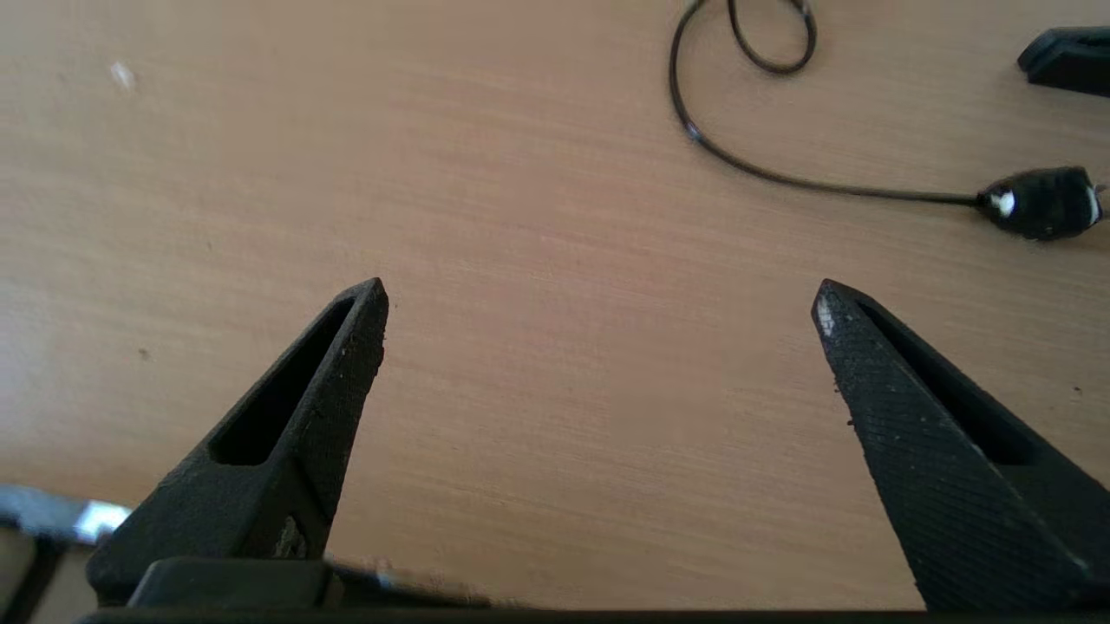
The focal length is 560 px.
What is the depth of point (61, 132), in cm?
25.0
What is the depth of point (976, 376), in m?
0.224
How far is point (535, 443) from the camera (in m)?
0.207
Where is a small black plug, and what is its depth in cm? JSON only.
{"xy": [1038, 204], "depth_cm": 23.1}
